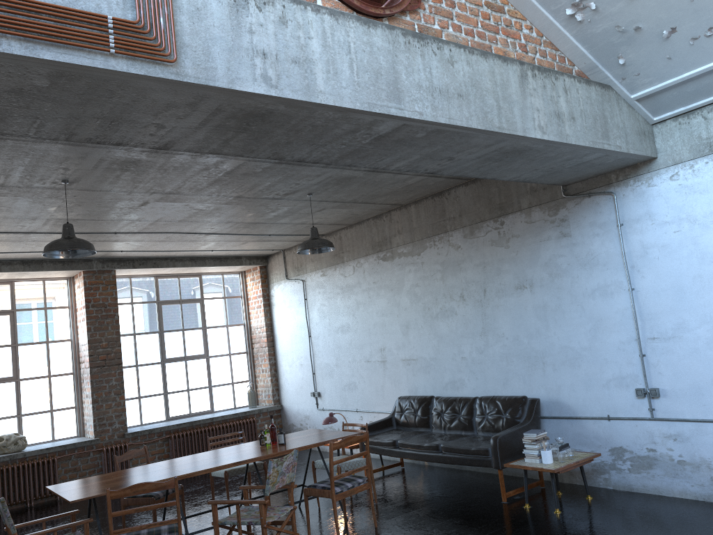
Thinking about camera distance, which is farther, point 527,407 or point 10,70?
point 527,407

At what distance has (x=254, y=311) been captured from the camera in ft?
42.9

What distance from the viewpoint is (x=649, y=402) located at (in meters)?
6.41

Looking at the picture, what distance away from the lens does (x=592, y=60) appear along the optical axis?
5729mm

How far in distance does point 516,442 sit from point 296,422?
604 centimetres

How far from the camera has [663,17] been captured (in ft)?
16.9

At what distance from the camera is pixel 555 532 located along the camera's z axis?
5.65 meters

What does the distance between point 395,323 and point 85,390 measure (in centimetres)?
565

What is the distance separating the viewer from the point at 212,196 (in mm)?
7544

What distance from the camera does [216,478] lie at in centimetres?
1000

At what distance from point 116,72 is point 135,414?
9.78m

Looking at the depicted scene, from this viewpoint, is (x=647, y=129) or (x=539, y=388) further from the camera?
(x=539, y=388)

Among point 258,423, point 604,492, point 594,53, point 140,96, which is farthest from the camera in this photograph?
point 258,423

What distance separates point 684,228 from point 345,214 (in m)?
4.89

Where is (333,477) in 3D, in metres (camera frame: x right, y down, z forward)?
(-0.22, 2.08, 6.13)

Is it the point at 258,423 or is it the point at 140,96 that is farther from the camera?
the point at 258,423

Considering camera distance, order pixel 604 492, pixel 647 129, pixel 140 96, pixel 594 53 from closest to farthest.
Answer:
pixel 140 96, pixel 594 53, pixel 647 129, pixel 604 492

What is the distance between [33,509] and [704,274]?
961 centimetres

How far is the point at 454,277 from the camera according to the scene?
862 centimetres

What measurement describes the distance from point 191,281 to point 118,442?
349cm

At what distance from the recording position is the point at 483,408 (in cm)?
777

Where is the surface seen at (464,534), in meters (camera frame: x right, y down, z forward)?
(1.03, 2.55, 5.89)

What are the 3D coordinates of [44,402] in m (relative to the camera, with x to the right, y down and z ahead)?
(-5.44, 2.35, 10.76)
